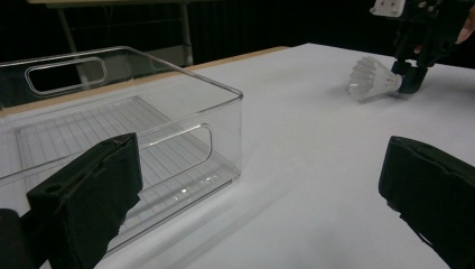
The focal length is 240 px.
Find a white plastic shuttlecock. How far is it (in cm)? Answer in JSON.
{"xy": [373, 81], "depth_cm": 35.2}
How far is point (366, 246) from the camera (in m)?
0.161
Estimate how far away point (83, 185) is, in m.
0.059
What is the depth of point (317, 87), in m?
0.404
